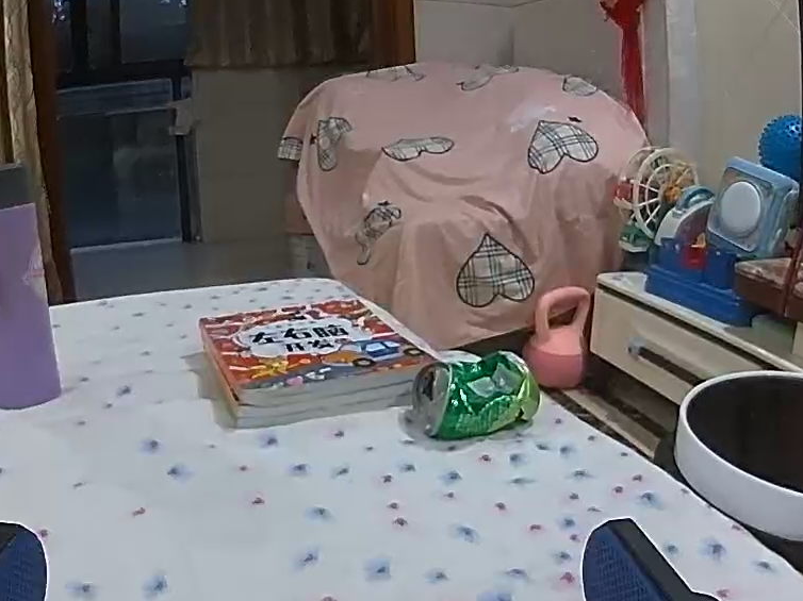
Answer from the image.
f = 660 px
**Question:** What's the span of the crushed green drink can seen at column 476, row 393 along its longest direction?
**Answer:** It comes to about 9.4 cm.

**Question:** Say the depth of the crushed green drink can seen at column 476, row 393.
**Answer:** Around 44.7 cm.

